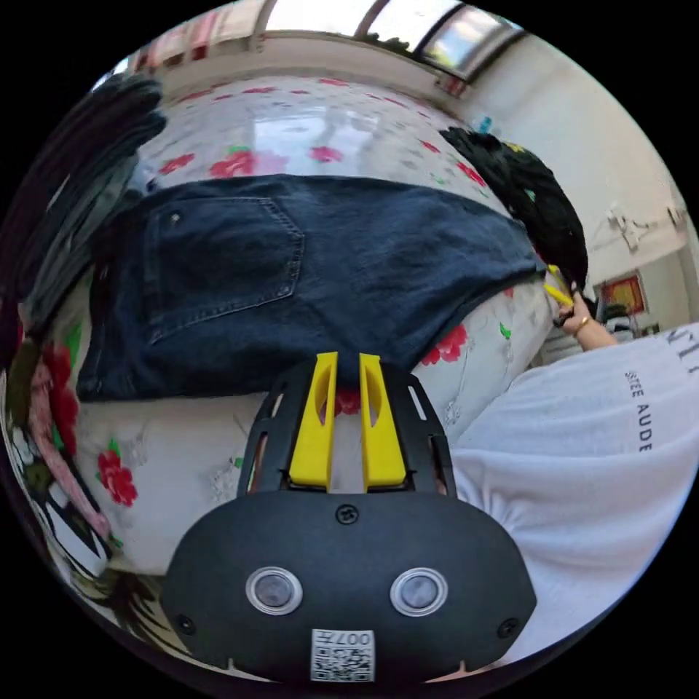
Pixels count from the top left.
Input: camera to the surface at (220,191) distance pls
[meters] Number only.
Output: 0.167
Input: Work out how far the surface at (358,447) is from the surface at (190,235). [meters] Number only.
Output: 0.269
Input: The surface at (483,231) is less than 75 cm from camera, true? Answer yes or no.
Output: yes
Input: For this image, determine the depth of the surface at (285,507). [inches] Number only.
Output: 1.8
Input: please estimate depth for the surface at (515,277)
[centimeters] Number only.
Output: 31.8
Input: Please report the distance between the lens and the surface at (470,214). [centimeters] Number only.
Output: 31.8
